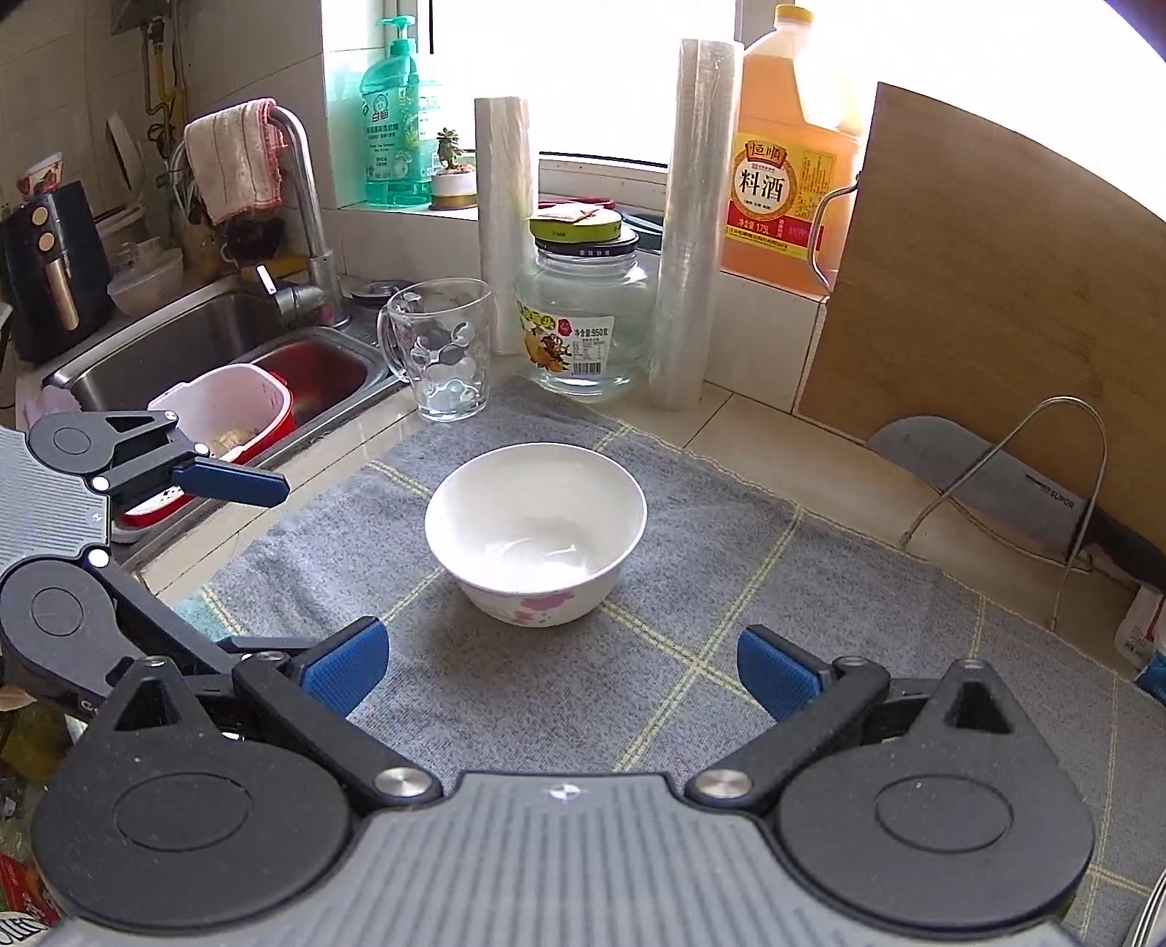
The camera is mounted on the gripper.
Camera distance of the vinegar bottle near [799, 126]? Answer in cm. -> I'd estimate 31.2 cm.
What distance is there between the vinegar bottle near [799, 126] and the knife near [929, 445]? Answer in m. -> My estimate is 0.256 m.
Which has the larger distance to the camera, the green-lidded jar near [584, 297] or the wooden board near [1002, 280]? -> The green-lidded jar is more distant.
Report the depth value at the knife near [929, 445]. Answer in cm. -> Somewhere near 30.1 cm.
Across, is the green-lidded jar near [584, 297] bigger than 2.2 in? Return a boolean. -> True
